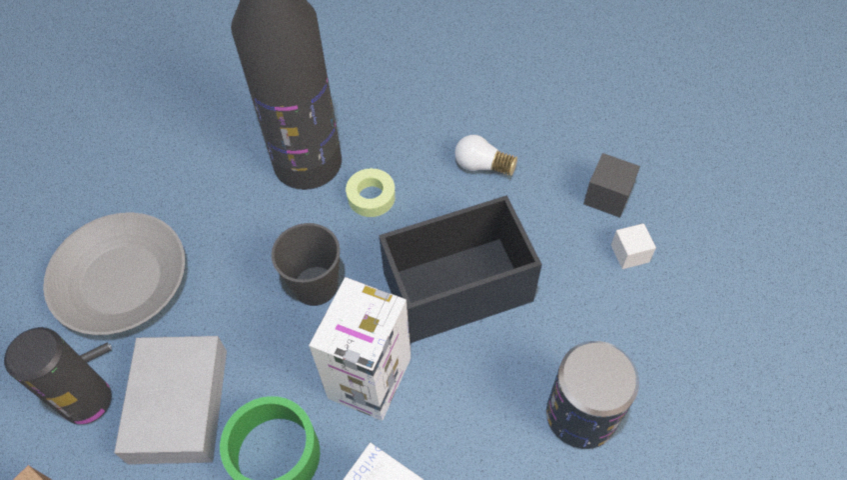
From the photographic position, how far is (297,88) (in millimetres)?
817

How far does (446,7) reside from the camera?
3.713 feet

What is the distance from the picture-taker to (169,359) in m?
0.81

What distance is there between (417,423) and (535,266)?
0.20 meters

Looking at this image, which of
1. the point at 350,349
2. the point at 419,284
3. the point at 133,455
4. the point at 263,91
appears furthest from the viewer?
the point at 419,284

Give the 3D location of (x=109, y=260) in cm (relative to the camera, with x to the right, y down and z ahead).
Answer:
(-36.9, 2.4, 91.6)

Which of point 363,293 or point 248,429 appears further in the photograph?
point 248,429

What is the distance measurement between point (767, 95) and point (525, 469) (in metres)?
0.60

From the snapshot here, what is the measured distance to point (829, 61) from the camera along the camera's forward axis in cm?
106.3

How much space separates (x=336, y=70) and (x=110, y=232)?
36.7cm

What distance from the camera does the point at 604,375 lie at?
28.31 inches

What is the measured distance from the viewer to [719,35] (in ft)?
3.58

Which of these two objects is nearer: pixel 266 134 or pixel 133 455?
pixel 133 455

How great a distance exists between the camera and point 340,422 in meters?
0.81

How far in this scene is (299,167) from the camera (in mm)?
929

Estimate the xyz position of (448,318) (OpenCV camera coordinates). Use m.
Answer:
(0.027, 0.084, 0.839)

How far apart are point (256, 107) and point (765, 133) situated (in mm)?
639
